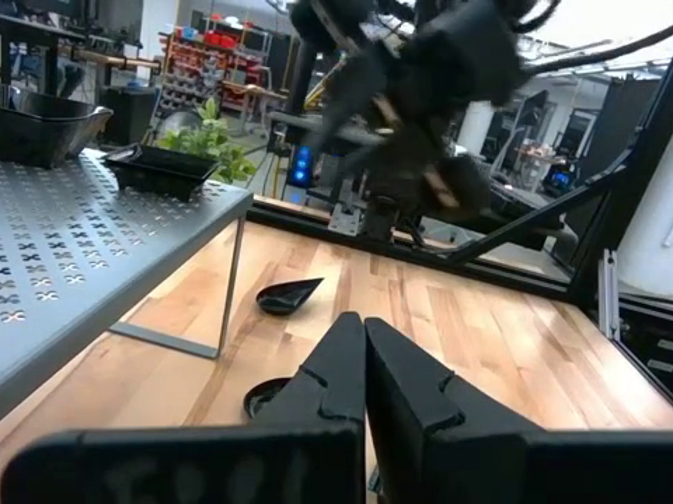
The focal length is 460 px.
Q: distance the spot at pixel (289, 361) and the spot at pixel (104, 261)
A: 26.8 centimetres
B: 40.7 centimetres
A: A
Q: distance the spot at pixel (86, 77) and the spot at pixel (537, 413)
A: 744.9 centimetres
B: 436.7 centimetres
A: B
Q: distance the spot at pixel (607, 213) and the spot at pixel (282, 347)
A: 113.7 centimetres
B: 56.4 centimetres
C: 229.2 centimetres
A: B
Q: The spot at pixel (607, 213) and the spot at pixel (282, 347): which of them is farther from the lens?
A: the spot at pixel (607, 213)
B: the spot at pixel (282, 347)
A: A
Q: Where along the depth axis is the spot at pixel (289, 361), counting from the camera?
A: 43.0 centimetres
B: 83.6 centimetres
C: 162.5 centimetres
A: A
